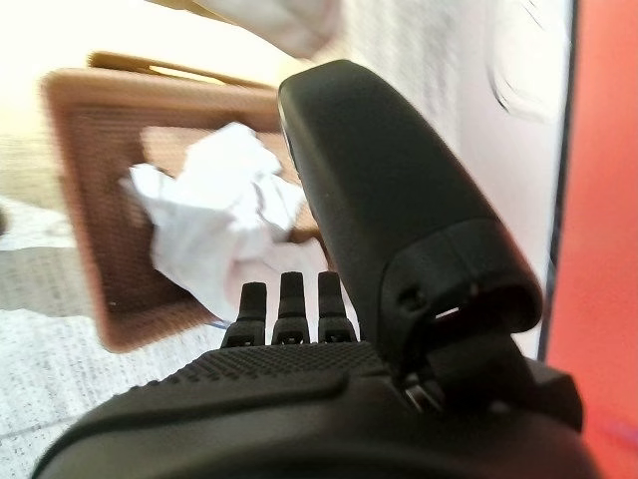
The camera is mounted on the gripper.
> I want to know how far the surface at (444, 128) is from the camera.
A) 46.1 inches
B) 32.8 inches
A) 46.1 inches
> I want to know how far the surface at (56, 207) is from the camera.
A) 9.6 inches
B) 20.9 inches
B) 20.9 inches
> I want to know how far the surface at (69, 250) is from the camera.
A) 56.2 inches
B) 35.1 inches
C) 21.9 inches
C) 21.9 inches
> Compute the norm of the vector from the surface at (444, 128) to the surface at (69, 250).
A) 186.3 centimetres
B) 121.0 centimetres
B) 121.0 centimetres
